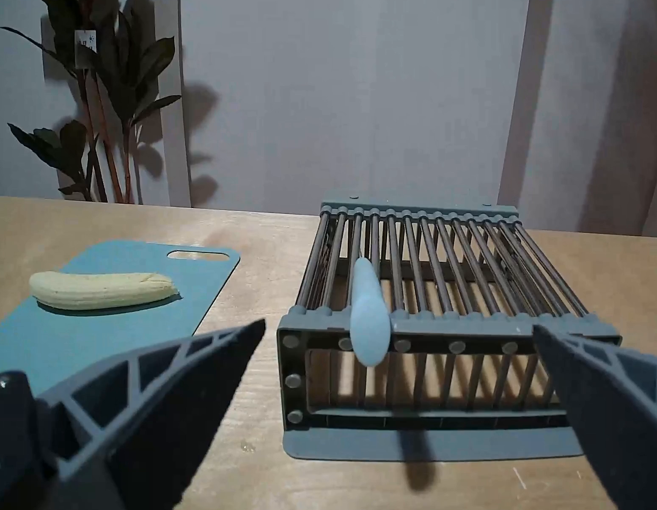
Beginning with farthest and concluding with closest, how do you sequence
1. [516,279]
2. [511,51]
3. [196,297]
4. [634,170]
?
[634,170] → [511,51] → [196,297] → [516,279]

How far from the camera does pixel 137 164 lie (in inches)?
64.61

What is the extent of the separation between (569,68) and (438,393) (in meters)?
1.644

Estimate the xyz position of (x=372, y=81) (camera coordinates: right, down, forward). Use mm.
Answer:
(159, -677, 1562)

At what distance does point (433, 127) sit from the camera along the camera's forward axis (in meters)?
1.430

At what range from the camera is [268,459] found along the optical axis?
0.884 ft

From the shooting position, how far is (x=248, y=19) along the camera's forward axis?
1.521 m

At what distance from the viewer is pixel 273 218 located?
60.7 centimetres

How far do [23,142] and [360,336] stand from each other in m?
1.626

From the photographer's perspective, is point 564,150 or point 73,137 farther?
point 564,150

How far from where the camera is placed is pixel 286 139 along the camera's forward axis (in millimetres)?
1716

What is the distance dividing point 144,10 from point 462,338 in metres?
1.613

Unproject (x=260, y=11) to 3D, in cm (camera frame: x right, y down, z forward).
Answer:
(-27.8, -91.9, 150.2)

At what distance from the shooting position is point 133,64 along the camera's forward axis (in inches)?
55.34

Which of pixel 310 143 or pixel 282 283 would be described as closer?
pixel 282 283

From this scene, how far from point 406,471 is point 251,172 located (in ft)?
5.468

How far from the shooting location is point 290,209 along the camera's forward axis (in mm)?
1859

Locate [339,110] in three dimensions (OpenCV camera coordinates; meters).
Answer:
(0.034, -0.576, 1.632)

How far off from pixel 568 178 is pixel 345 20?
1147mm

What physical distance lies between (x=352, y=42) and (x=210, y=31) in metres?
0.559

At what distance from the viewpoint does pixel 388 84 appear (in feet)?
4.555

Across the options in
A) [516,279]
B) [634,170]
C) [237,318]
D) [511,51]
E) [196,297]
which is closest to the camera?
[516,279]

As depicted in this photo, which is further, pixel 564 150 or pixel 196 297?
pixel 564 150
